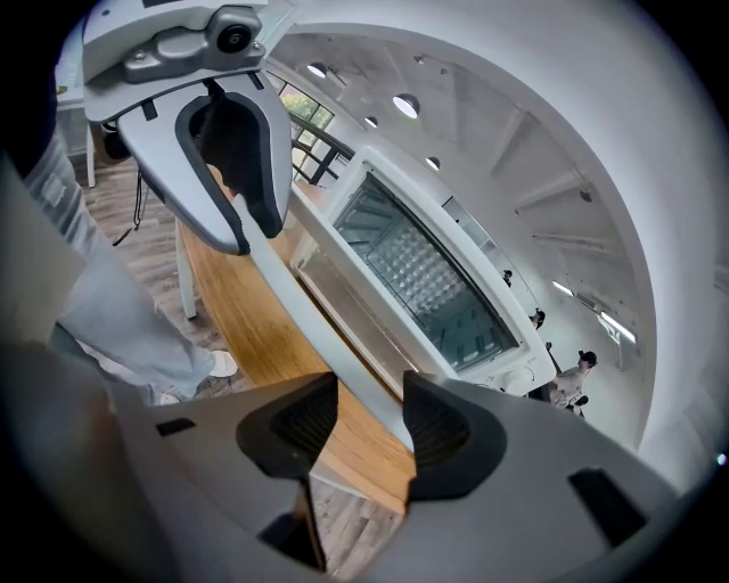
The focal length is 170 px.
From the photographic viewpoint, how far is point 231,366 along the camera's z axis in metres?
0.681

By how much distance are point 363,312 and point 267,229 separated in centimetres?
22.2

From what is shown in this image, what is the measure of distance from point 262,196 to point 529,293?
6.728 m

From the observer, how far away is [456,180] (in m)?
4.410

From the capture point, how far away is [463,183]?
170.43 inches

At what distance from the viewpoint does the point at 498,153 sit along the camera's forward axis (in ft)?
9.050

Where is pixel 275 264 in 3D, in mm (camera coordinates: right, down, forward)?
(-53, -14, 91)

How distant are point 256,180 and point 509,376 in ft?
1.091

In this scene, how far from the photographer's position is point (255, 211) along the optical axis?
0.310ft

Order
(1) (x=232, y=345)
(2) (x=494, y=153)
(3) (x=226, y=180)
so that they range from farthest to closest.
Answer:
1. (2) (x=494, y=153)
2. (1) (x=232, y=345)
3. (3) (x=226, y=180)

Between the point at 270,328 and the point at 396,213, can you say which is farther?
the point at 396,213

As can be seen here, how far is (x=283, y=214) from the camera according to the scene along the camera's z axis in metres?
0.097

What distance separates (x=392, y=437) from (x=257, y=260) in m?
0.338

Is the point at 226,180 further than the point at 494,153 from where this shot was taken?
No

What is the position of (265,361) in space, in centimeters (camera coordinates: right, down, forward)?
(-14.4, 10.1, 21.0)

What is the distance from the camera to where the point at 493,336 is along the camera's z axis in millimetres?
239

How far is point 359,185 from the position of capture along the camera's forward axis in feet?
0.732
